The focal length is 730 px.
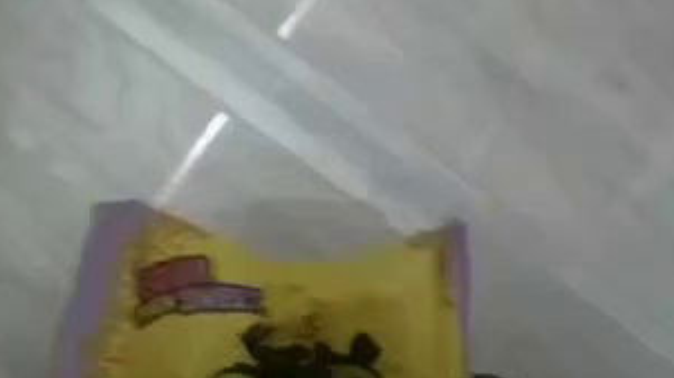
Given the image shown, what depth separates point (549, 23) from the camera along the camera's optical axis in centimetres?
12.0

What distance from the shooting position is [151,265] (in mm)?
95

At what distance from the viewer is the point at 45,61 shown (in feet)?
0.37

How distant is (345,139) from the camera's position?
11.5 centimetres

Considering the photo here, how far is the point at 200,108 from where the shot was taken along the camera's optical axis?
113 millimetres

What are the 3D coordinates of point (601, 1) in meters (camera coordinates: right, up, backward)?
(0.043, 0.030, -0.121)

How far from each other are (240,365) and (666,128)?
0.258 feet

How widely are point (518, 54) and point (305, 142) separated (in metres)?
0.04

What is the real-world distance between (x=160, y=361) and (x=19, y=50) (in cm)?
5.4

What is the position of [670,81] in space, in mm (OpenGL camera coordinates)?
(54, 17, -120)

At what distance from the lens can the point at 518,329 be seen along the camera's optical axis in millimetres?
113

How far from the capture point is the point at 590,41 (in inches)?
4.72

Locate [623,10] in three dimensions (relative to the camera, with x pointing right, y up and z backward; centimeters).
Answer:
(4.6, 2.9, -12.1)

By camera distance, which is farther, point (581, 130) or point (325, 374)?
point (581, 130)

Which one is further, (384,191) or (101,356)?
(384,191)

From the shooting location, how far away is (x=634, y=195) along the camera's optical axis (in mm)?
117

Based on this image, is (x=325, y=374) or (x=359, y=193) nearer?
(x=325, y=374)

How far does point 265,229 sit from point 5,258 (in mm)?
39

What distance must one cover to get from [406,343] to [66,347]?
0.167 ft

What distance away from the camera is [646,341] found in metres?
0.11
